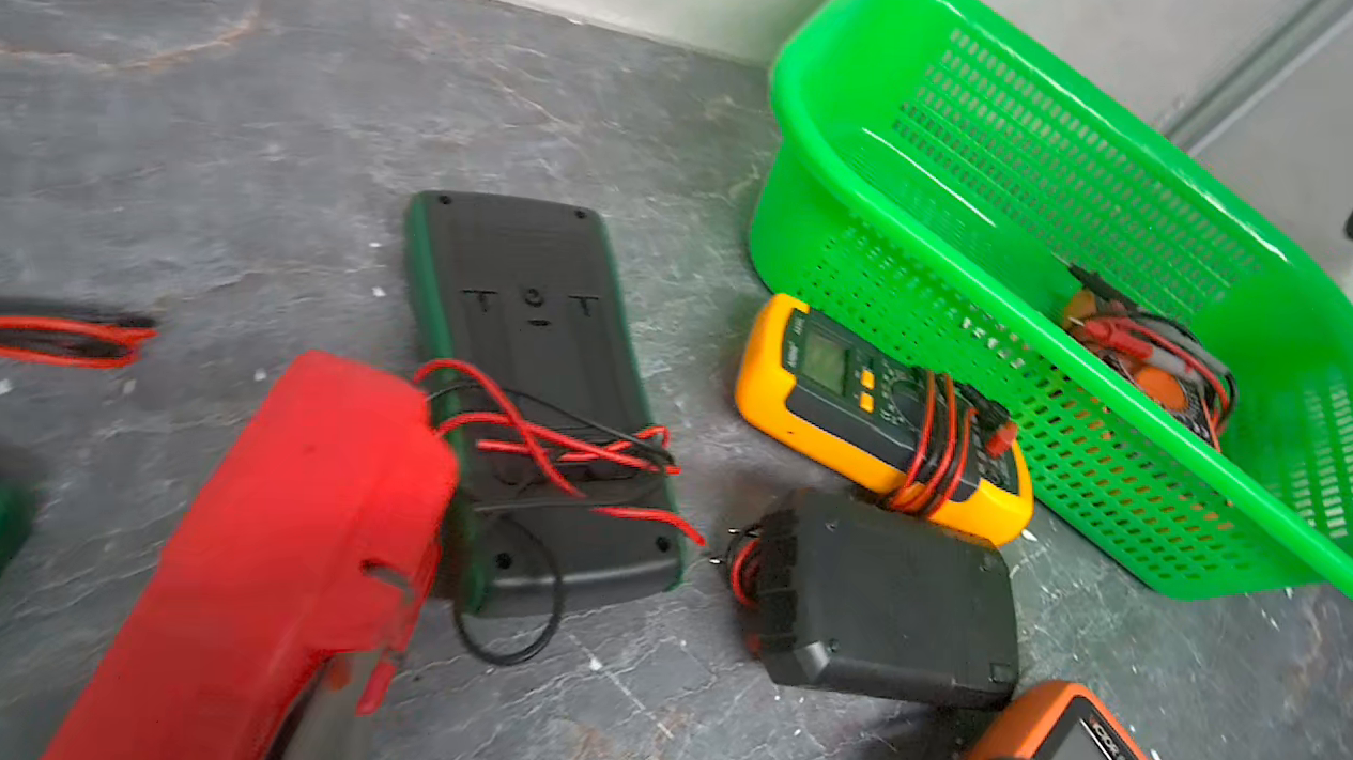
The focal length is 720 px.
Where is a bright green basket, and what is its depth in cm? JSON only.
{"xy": [962, 170], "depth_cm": 49.9}
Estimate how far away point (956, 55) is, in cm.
46.3
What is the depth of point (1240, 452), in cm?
43.3
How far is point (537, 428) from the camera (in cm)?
24.8
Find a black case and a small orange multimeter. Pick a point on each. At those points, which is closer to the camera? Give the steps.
Black case: at (883, 598), depth ≈ 26.2 cm
Small orange multimeter: at (891, 423), depth ≈ 31.1 cm
Comparison: 26.2 < 31.1
Closer: black case
